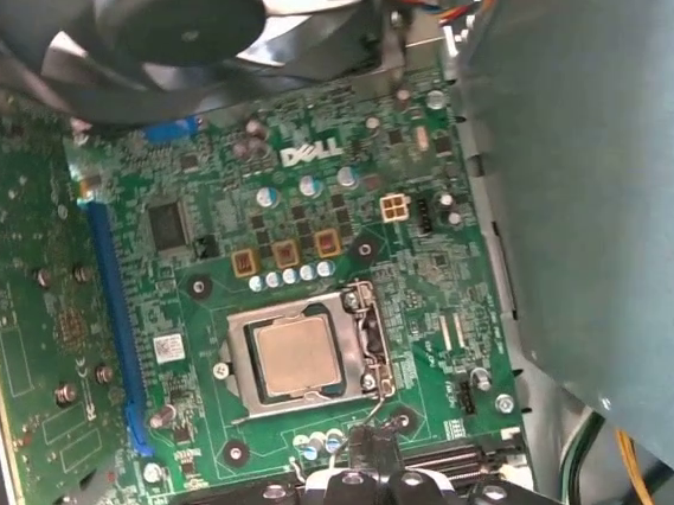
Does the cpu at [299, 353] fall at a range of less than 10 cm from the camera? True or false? false
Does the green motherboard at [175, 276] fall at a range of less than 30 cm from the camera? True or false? true
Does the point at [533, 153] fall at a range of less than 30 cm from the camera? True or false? true
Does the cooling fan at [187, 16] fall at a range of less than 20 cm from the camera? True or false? true
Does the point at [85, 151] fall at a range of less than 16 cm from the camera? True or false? false
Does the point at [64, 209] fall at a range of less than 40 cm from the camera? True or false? true
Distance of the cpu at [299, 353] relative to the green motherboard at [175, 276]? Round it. about 6 cm
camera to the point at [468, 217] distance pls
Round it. about 20 cm
